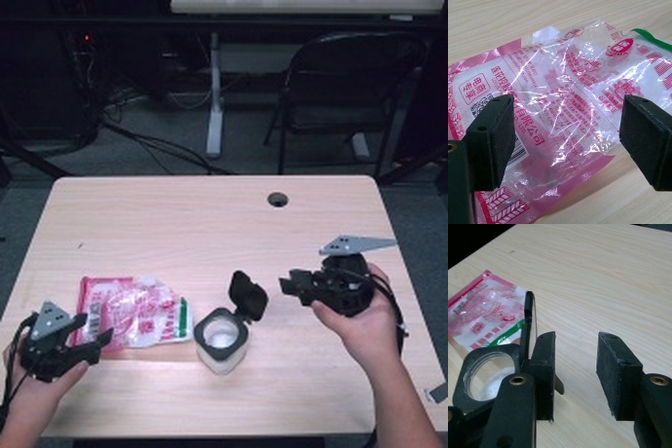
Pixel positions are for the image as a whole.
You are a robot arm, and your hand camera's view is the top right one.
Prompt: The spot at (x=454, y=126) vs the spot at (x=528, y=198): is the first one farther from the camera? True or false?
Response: true

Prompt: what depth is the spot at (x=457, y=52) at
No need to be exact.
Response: 23 cm

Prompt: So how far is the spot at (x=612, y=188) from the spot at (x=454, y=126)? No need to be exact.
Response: 14 cm

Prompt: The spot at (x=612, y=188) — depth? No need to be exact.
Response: 16 cm

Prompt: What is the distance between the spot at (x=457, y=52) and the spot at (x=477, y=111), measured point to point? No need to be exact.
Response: 10 cm

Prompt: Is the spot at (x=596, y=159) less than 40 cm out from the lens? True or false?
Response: true

